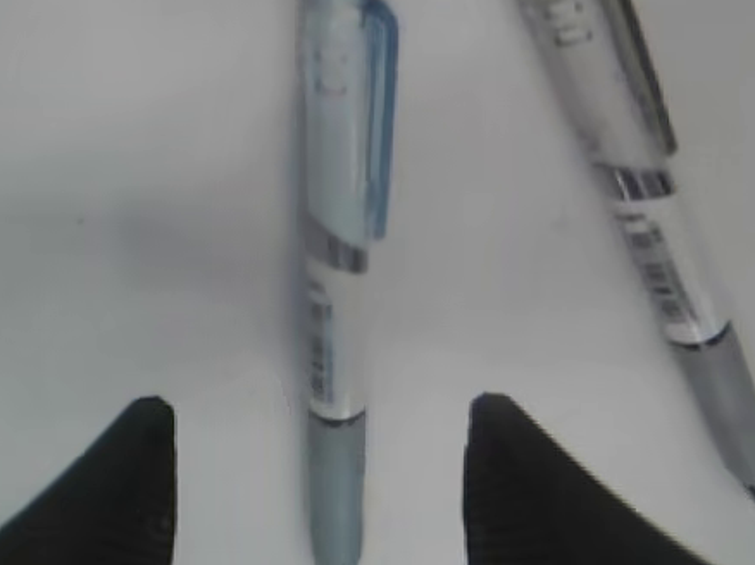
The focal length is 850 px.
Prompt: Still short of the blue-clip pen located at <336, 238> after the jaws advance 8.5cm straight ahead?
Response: No

